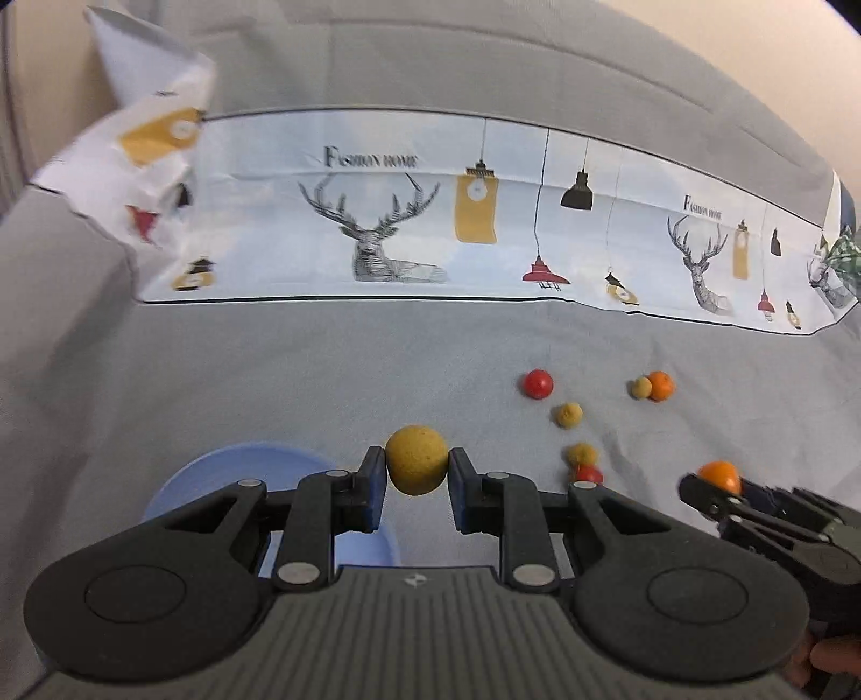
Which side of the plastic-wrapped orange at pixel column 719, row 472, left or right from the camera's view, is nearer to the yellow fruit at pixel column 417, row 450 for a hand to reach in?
left

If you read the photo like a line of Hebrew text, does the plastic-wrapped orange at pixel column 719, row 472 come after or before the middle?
before

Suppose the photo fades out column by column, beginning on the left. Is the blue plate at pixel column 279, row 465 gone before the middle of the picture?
yes

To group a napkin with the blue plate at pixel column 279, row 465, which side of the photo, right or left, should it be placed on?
left

